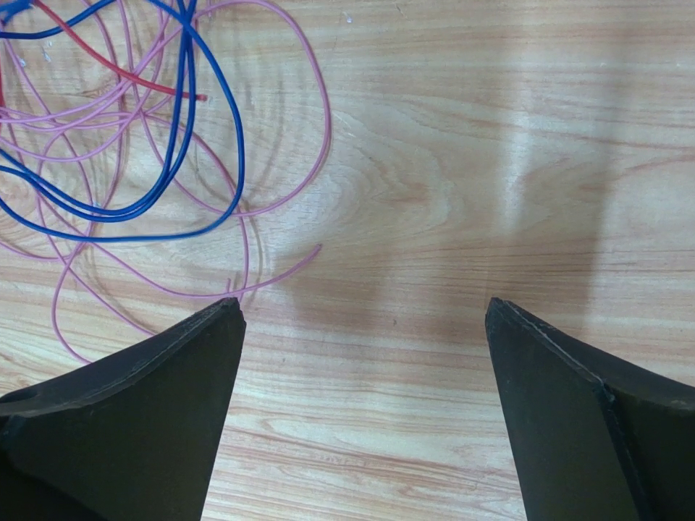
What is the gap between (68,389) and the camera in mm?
80

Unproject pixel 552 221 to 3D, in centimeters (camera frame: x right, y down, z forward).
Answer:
(6.3, -1.2, 14.0)

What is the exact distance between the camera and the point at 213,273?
17.5 cm

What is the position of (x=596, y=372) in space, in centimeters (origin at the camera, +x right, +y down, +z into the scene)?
(4.7, 2.1, 8.6)

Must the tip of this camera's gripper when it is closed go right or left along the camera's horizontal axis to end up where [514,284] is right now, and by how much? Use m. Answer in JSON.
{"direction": "right", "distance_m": 0.049}

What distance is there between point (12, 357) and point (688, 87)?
0.901ft

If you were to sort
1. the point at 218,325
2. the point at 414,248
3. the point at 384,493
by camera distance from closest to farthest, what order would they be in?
1. the point at 218,325
2. the point at 414,248
3. the point at 384,493

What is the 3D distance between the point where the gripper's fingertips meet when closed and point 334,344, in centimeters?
2.8

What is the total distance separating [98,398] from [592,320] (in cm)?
13.8

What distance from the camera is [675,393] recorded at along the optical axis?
0.074m

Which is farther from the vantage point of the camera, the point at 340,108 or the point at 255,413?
the point at 255,413

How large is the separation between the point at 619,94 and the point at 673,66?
1.4 cm

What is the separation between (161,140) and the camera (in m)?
0.165

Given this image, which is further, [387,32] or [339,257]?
[339,257]

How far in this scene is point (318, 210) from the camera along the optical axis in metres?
0.158

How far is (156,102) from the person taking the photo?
16.1 cm

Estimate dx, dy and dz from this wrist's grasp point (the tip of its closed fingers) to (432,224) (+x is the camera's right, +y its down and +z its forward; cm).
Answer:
(2.2, -2.8, 0.0)

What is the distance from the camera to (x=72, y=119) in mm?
171

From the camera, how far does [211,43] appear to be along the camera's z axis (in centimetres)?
15.1

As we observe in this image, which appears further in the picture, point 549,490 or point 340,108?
point 340,108

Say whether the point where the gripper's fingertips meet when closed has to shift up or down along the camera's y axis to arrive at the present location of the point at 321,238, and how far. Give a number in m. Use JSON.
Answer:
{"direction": "up", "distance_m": 0.024}

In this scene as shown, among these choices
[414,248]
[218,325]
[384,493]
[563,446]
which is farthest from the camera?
[384,493]

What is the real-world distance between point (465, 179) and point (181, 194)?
0.099m

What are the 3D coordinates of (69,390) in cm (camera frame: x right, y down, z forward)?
(-4.7, 2.2, 8.0)

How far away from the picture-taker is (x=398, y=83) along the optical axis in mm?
140

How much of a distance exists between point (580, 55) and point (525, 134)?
0.025 meters

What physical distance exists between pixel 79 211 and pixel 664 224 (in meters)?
0.202
